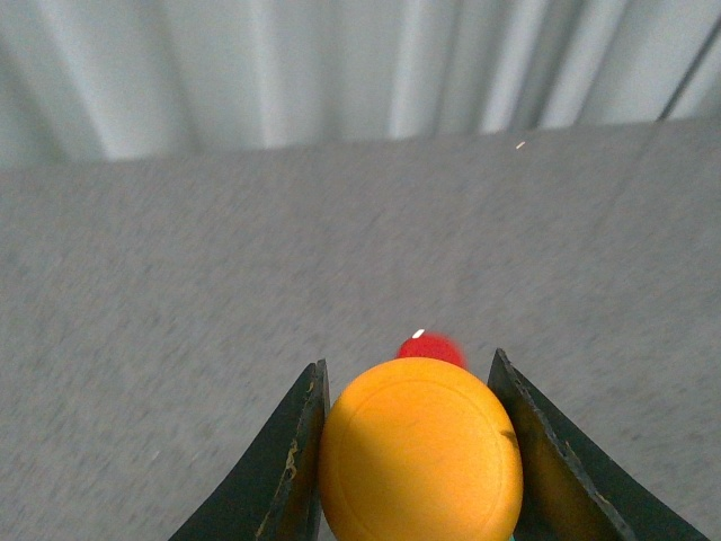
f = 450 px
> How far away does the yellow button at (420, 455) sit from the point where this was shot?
about 7.7 centimeters
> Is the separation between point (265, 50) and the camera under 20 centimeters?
no
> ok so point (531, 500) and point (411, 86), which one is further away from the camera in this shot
point (411, 86)
